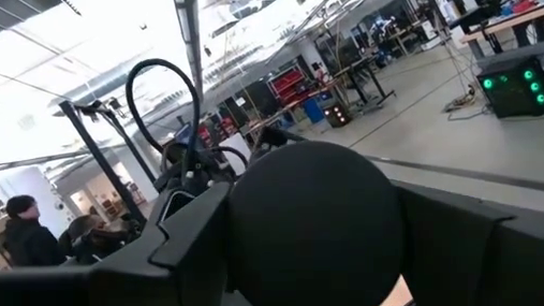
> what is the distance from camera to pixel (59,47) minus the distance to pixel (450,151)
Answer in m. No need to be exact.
Around 0.60 m
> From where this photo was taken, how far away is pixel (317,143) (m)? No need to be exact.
Around 0.09 m
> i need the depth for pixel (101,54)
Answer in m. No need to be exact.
Around 4.50 m
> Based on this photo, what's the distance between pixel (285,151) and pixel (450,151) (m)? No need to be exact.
Around 3.63 m
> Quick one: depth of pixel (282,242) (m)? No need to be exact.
Around 0.08 m
